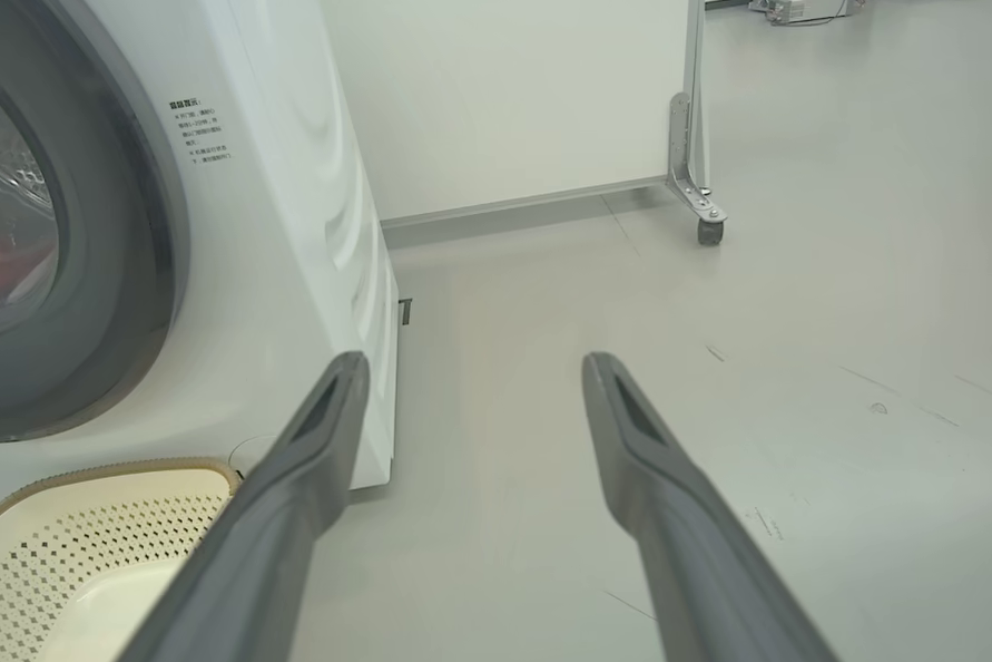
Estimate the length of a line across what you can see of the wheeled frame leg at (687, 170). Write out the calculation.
Actual size ≈ 25.4 cm
Edge pixels: (670, 112), (709, 244)
Apparent size = √((709 − 670)² + (244 − 112)²) = 138 px
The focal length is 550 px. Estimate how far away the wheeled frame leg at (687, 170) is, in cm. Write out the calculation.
Depth = focal length × actual size ÷ apparent size = 550 × 25.4 ÷ 138 = 101.2 cm
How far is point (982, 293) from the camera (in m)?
0.789
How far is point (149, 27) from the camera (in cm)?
34.2
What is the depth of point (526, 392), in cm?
77.4
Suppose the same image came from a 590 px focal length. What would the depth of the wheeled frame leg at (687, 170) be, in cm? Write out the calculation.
Depth = focal length × actual size ÷ apparent size = 590 × 25.4 ÷ 138 = 108.6 cm
